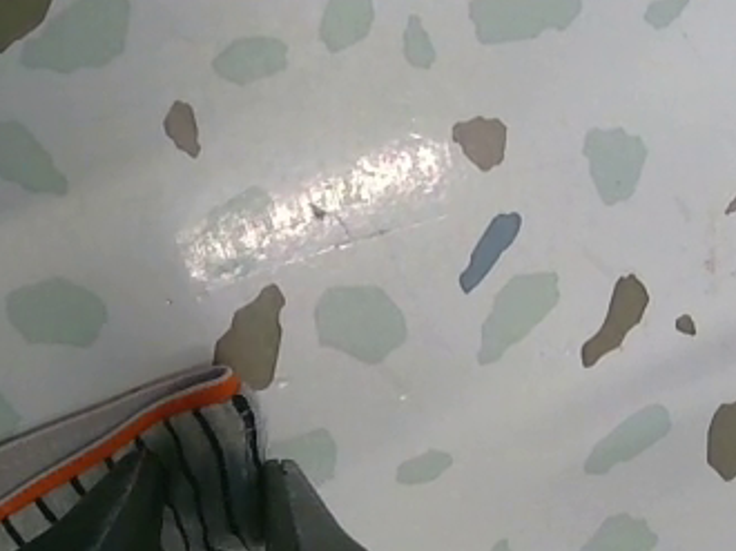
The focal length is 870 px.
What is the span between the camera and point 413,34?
14.3 centimetres

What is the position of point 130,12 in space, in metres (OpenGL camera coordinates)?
(-0.035, 0.038, -0.126)

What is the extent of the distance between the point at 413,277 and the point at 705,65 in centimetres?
6.5

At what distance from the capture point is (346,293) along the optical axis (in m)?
0.153

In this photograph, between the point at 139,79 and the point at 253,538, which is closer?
the point at 139,79

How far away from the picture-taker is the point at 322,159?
144 millimetres

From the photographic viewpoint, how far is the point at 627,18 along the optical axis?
0.157 m

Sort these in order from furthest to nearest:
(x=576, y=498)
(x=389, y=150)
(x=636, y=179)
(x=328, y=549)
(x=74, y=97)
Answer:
1. (x=576, y=498)
2. (x=636, y=179)
3. (x=389, y=150)
4. (x=74, y=97)
5. (x=328, y=549)

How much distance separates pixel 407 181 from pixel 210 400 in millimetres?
50

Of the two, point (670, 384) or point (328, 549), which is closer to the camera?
point (328, 549)

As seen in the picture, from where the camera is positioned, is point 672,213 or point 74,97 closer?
point 74,97

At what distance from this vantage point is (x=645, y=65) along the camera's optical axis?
161mm

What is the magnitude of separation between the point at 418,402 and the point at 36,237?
0.251 feet

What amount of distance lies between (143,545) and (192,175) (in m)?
0.062

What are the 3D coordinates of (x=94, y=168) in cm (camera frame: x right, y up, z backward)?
(-4.2, 1.6, -13.0)

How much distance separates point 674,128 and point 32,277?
11.7 cm

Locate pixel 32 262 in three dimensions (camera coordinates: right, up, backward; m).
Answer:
(-0.052, 0.002, -0.131)

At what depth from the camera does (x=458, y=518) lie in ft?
0.585

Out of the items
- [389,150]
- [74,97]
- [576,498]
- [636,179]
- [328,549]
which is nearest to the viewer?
[328,549]

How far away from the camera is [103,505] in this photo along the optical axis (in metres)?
0.109

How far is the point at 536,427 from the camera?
7.02 inches

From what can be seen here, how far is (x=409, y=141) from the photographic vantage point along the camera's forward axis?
149 mm

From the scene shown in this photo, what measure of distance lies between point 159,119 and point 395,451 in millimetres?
77
